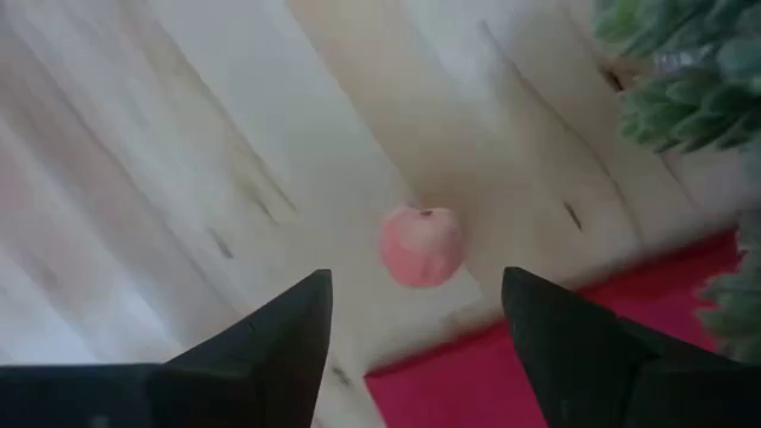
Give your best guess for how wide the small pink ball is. roughly 0.030 metres
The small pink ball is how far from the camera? roughly 0.128 metres
